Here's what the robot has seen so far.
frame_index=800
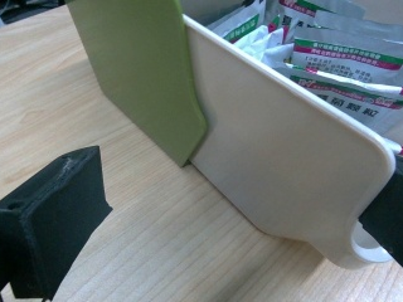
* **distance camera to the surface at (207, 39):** 9.2 centimeters
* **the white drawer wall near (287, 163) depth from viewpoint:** 9.7 centimeters
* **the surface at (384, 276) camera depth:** 15.2 centimeters
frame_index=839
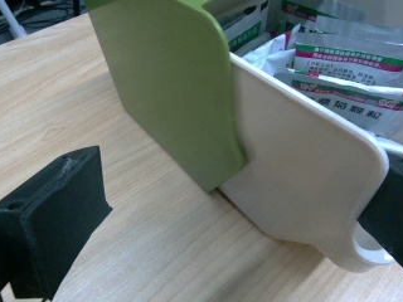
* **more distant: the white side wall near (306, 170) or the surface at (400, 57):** the surface at (400, 57)
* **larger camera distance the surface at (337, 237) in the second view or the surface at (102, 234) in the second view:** the surface at (102, 234) in the second view
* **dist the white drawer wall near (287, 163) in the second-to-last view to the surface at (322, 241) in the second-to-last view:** 3.8 centimeters
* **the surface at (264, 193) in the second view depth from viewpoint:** 13.2 centimeters
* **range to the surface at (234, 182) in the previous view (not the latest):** 15.7 centimeters
